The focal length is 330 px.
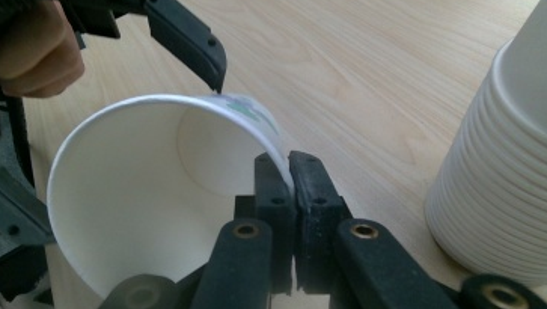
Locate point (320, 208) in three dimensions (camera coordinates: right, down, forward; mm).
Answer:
(10, 12, 75)

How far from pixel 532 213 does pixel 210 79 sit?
0.13 meters

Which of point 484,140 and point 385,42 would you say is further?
point 385,42

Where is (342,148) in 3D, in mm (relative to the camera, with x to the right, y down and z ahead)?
(49, -4, 237)

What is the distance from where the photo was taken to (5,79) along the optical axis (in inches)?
5.76

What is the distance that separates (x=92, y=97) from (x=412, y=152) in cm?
29.1

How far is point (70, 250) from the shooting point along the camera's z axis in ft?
0.27

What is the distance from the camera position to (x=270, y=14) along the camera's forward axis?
0.36 m

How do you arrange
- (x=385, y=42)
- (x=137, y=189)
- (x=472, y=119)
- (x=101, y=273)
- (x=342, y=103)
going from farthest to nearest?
(x=385, y=42), (x=342, y=103), (x=472, y=119), (x=137, y=189), (x=101, y=273)

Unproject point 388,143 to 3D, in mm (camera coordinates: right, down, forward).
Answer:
(80, -7, 234)

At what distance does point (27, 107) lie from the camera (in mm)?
318

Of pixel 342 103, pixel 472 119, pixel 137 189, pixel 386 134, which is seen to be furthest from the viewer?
pixel 342 103

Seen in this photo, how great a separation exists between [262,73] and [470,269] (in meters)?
0.21

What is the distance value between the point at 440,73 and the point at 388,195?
0.406 ft

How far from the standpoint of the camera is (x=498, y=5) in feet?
1.02

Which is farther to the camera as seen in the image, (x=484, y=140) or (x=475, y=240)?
(x=475, y=240)

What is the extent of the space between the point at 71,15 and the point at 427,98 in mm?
236

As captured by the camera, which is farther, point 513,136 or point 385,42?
point 385,42

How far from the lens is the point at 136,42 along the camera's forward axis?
1.183 feet

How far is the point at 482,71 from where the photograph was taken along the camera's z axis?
26.3cm

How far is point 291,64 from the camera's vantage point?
0.989ft

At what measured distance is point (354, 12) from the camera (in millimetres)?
337

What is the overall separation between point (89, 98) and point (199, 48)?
0.791 feet
